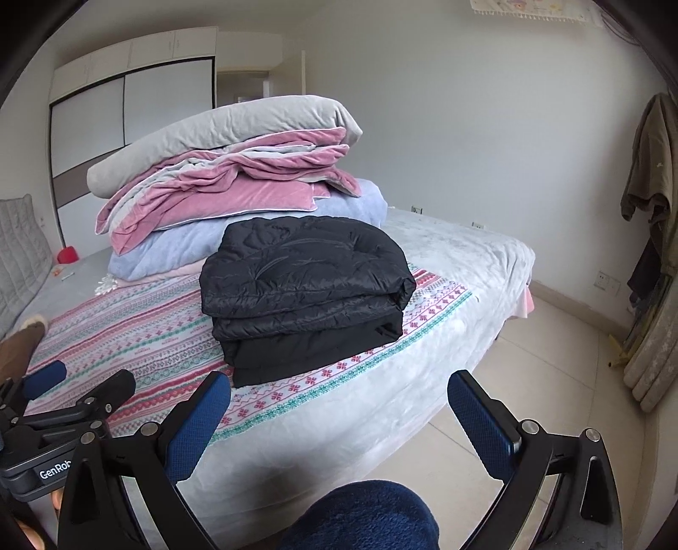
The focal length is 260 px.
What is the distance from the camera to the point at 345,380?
39.7 cm

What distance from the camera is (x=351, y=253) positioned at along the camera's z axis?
15.23 inches

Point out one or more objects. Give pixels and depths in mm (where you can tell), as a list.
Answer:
- sliding-door wardrobe (126,126)
- bed (466,253): 777 mm
- black jacket (307,291): 326 mm

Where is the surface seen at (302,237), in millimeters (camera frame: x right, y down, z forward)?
(-60, -96, 421)

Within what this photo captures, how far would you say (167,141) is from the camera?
552 millimetres

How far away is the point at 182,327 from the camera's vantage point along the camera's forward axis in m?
0.50

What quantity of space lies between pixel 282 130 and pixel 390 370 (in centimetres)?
67.1

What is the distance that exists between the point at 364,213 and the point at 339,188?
0.352 ft

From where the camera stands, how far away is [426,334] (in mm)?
486

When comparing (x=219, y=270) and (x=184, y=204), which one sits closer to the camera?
(x=219, y=270)

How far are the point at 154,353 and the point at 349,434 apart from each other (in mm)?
408

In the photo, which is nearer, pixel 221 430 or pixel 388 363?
pixel 221 430

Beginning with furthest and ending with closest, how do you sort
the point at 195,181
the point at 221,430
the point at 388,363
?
the point at 195,181 → the point at 388,363 → the point at 221,430

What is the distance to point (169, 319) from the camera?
53.0cm

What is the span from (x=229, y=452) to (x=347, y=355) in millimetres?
241

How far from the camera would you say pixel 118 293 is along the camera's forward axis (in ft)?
2.14

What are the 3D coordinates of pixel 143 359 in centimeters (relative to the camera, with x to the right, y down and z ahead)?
(-39.2, 12.7, 40.7)

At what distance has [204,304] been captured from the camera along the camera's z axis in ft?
0.93
